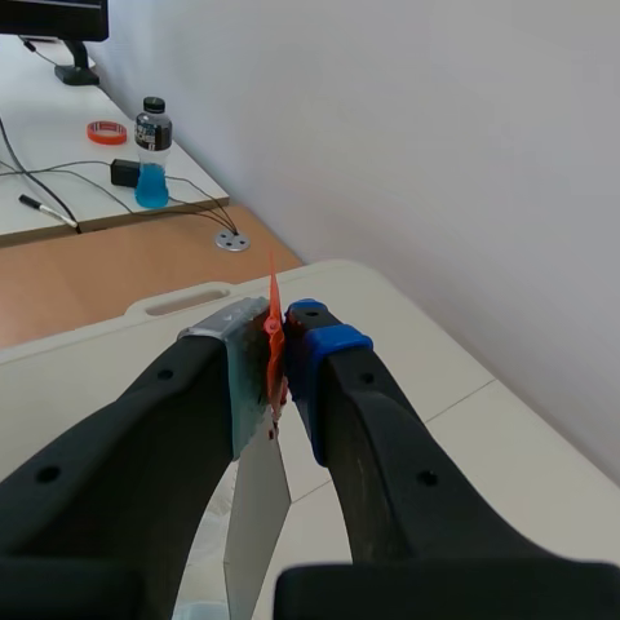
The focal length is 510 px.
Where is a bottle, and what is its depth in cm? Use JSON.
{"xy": [155, 128], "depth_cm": 97.3}
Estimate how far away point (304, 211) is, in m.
1.032
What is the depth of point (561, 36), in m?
0.585
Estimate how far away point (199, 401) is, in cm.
9.2
